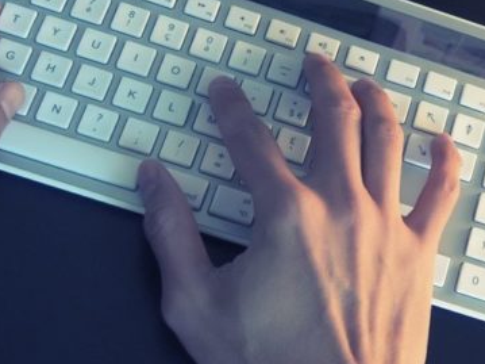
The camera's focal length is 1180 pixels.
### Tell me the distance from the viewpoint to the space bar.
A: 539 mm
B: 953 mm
A

